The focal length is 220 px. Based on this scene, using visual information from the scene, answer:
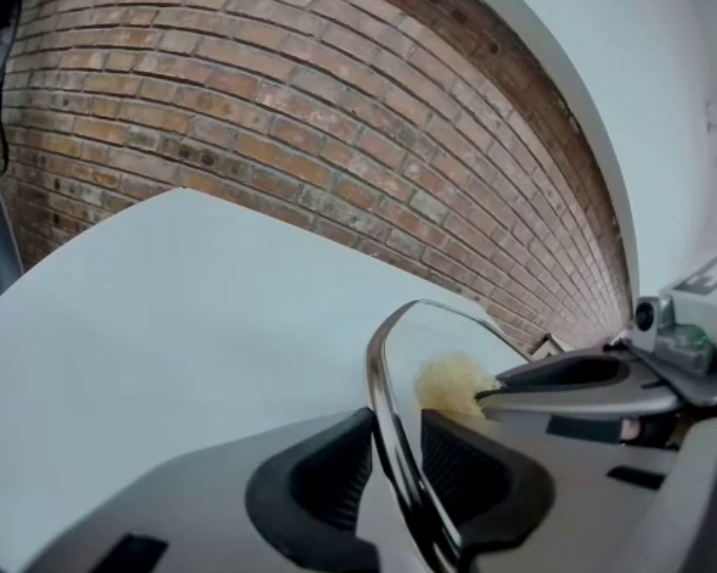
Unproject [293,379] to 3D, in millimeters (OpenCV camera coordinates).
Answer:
(-55, 76, 170)

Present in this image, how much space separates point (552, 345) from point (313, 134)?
158.1cm

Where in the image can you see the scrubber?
(446, 385)

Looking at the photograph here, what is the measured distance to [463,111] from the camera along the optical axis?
43.2cm

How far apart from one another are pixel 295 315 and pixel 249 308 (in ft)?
0.160

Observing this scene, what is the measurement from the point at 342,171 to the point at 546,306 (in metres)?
1.146

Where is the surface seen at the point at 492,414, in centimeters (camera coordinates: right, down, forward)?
(6.7, 6.6, 8.7)

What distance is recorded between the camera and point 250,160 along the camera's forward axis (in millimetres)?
457

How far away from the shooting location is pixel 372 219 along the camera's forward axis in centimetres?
56.5

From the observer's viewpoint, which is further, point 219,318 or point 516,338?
point 516,338

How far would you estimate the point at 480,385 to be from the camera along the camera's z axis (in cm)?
10.6

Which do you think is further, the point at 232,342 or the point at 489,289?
the point at 489,289

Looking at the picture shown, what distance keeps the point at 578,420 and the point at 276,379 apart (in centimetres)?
19.4

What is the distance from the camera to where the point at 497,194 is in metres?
0.555

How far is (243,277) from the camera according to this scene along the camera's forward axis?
0.247m

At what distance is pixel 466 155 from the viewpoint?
49.4cm

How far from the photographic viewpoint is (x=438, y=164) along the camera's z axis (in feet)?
1.649

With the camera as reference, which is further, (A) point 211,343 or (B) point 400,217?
(B) point 400,217
